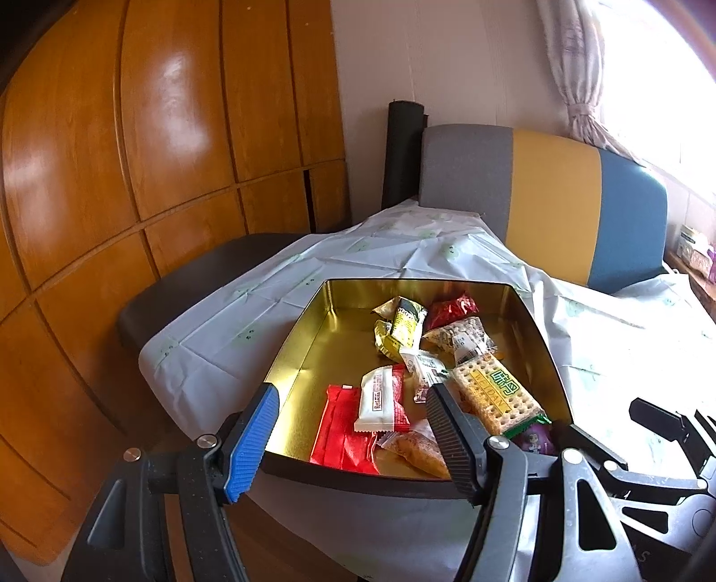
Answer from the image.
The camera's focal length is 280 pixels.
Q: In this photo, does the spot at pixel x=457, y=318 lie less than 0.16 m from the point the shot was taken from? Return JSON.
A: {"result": false}
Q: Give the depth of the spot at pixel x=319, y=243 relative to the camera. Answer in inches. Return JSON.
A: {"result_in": 26.0}
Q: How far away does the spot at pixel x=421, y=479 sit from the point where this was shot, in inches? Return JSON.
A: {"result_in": 5.8}
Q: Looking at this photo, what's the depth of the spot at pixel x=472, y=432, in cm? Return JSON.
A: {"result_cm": 7.6}
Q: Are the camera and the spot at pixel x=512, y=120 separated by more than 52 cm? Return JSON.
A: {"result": true}
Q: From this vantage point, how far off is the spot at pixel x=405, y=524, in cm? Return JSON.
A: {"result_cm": 16.4}
